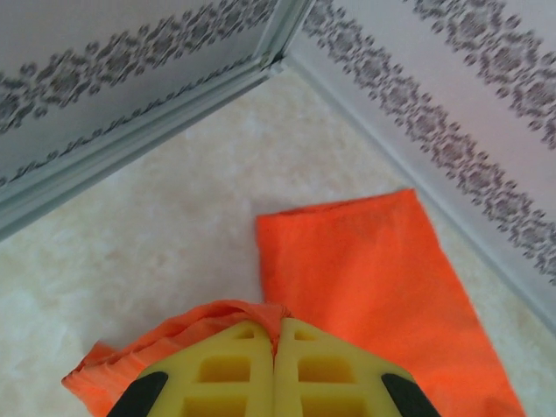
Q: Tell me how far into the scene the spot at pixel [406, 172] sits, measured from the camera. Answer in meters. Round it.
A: 0.58 meters
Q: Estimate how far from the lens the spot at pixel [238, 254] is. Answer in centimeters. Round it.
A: 40 centimeters
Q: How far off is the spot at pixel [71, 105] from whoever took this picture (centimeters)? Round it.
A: 35 centimeters
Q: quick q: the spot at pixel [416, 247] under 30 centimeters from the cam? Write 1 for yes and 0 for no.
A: 0
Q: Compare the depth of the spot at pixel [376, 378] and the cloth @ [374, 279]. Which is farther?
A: the cloth @ [374, 279]
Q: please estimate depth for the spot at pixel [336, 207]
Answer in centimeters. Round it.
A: 48 centimeters
